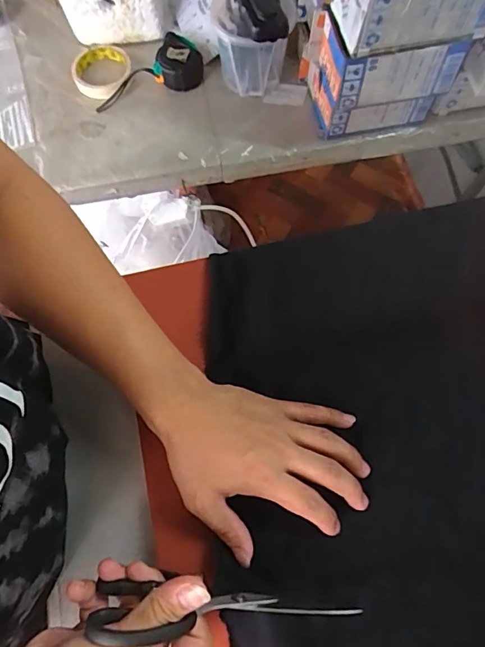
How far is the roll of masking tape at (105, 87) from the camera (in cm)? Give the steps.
Endpoints: (70, 71), (131, 71)
Physical span ≈ 9.4 cm
Span in pixels = 131 − 70 = 61 px
Focal length ≈ 440 px
Distance = focal length × physical span / span in pixels = 440 × 9.4 / 61 = 67.8 cm
